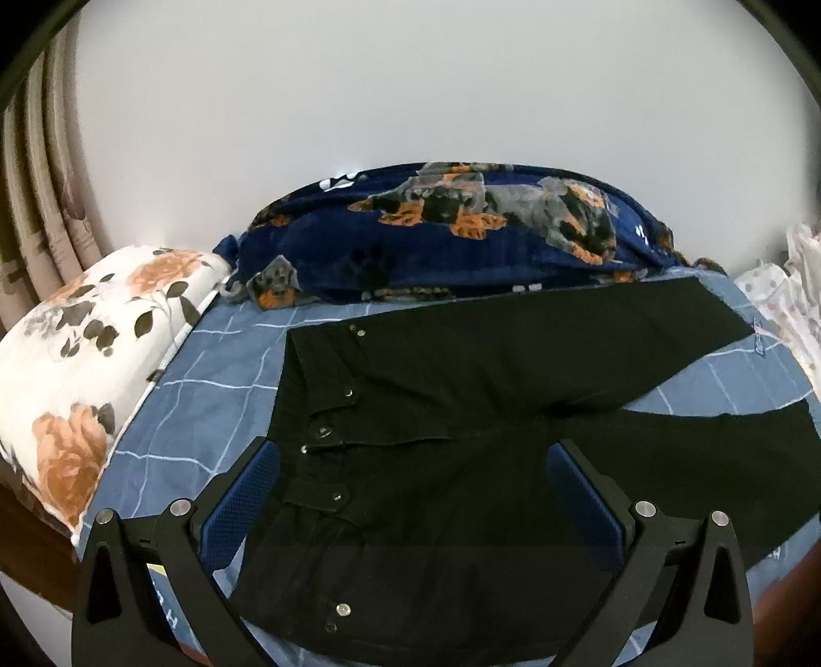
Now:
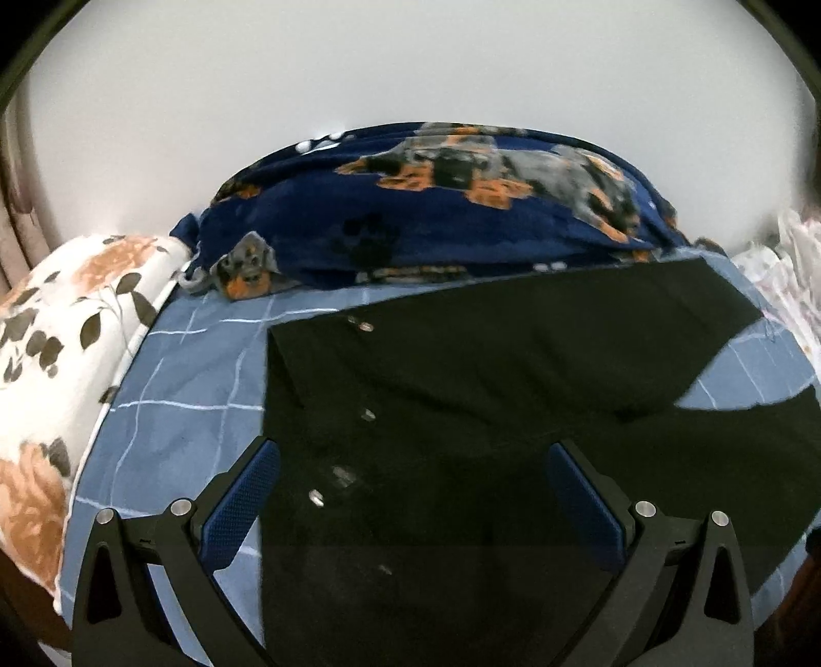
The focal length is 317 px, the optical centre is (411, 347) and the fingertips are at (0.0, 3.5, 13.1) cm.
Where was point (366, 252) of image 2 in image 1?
[369, 276]
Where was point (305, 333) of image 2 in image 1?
[316, 336]
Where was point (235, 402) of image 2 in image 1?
[259, 383]
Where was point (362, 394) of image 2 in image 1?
[357, 389]
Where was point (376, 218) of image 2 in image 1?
[377, 249]
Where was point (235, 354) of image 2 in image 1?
[262, 350]
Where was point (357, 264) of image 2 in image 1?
[362, 285]
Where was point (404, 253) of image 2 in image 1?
[398, 277]
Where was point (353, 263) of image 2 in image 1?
[359, 284]
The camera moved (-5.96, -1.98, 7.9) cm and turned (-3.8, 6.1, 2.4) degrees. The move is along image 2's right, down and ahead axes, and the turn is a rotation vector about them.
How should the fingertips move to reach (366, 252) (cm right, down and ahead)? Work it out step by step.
In image 1: (369, 276)
Lens distortion: small
Without the rotation = (369, 276) rotated by (3.8, -6.1, -2.4) degrees = (329, 254)
Shift in x = 329 − 366 = -37 px
Pixels from centre = 329 − 411 = -82 px
Depth = (focal length × move right − pixels from centre × move ahead) ÷ shift = (317 × (-5.96) − (-82) × 7.9) ÷ (-37) = (-1889.32 − (-647.8)) ÷ (-37) = -1241.52 ÷ (-37) = 33.6 cm
Right of the camera ≈ -5.0 cm
Down from the camera ≈ -10.4 cm
Offset = (right, down, depth) − fingertips = (-5.0, -10.4, 33.6) − (0.0, 3.5, 13.1) = (-5.0, -13.9, 20.5) cm
Is that point where the fingertips would close? no
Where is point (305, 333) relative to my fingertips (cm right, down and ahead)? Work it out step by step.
In image 1: (316, 336)
Lens distortion: small
Without the rotation = (316, 336) rotated by (3.8, -6.1, -2.4) degrees = (277, 319)
Shift in x = 277 − 305 = -28 px
Pixels from centre = 277 − 411 = -134 px
Depth = (focal length × move right − pixels from centre × move ahead) ÷ shift = (317 × (-5.96) − (-134) × 7.9) ÷ (-28) = (-1889.32 − (-1058.6)) ÷ (-28) = -830.72 ÷ (-28) = 29.7 cm
Right of the camera ≈ -10.3 cm
Down from the camera ≈ -1.4 cm
Offset = (right, down, depth) − fingertips = (-10.3, -1.4, 29.7) − (0.0, 3.5, 13.1) = (-10.3, -4.9, 16.6) cm
Is that point where the fingertips would close? no
